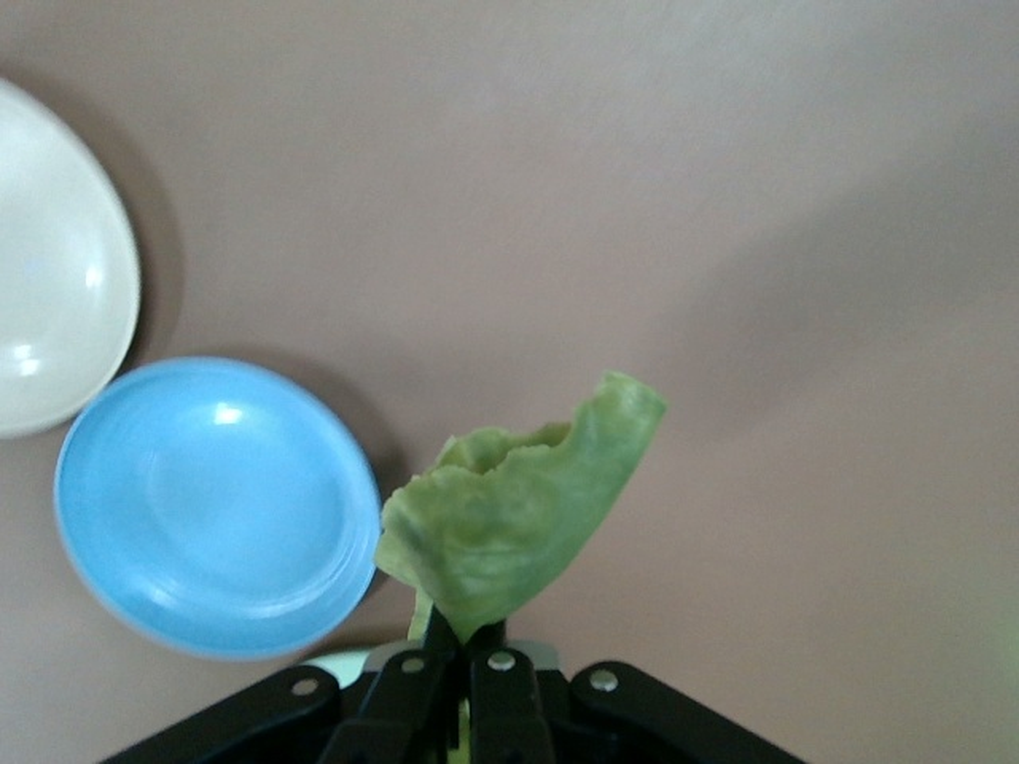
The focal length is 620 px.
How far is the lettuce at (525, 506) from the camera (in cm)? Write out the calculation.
Physical size ≈ 4.0 cm
Opposite edges: (460, 438), (574, 558)
Size in the image = √((574 - 460)² + (558 - 438)²) = 166 px
Distance = focal length × physical size / size in the image = 620 × 4.0 / 166 = 14.9 cm
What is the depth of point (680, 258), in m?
0.349
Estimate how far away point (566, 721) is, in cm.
10.7
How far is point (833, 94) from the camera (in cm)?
32.4
